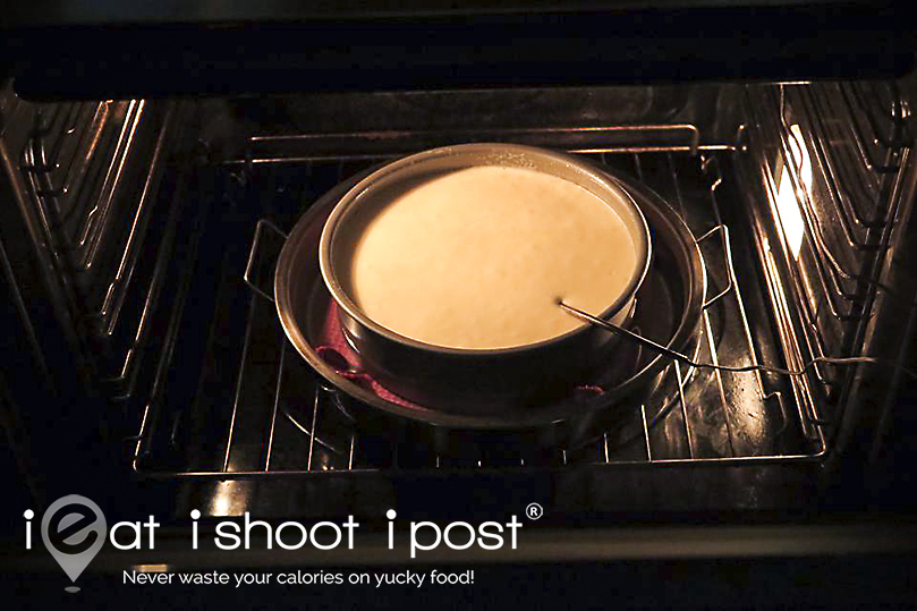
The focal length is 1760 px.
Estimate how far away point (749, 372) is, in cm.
131.7
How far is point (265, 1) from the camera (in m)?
1.038
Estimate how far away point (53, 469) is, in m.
1.232
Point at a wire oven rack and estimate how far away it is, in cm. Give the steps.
Position in the image: (659, 432)
Endpoints: (154, 387), (778, 319)
Apparent size = √((778 - 154)² + (387 - 319)²) = 628 px
True size ≈ 46.1 cm
Distance = focal length · true size / apparent size = 1760 · 46.1 / 628 = 129.2 cm
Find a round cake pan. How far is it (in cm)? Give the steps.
Position in the image: (477, 364)
Endpoints: (328, 289), (634, 294)
Apparent size = √((634 - 328)² + (294 - 289)²) = 306 px
True size ≈ 21.0 cm
Distance = focal length · true size / apparent size = 1760 · 21.0 / 306 = 120.8 cm
